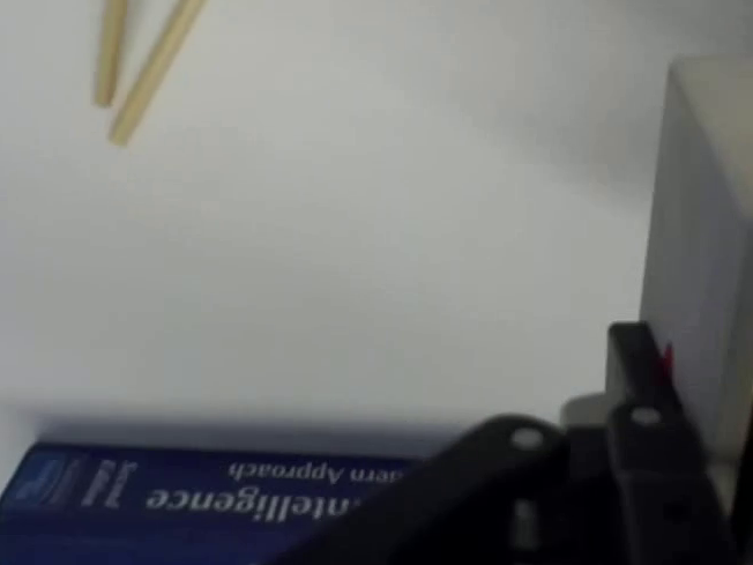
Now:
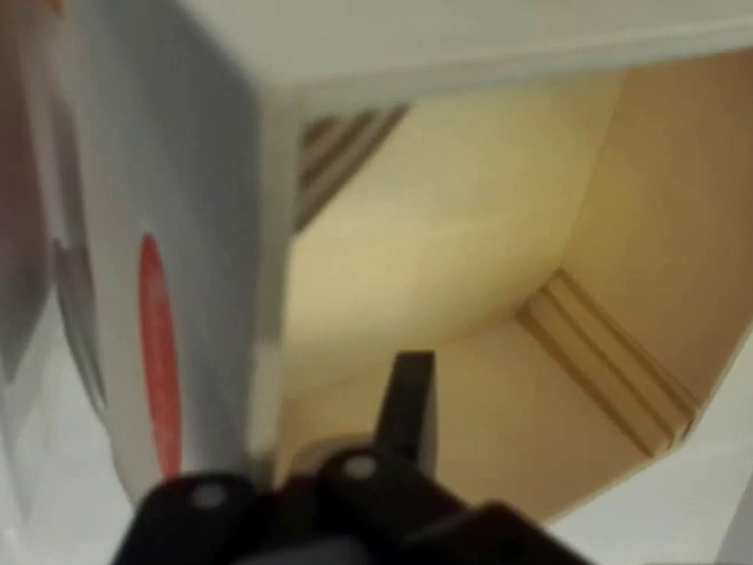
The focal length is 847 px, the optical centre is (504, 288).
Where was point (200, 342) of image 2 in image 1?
moved
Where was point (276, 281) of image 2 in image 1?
moved
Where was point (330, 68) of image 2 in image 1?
moved
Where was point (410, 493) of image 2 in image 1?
on the gripper
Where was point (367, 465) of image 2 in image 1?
on the gripper
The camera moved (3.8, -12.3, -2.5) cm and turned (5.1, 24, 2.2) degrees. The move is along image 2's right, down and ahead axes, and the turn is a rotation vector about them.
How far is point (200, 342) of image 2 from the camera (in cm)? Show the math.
In image 1: it moved, so can't triangulate
Depth ≈ 11.9 cm
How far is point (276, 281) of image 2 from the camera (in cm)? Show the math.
In image 1: it moved, so can't triangulate
Depth ≈ 9.9 cm
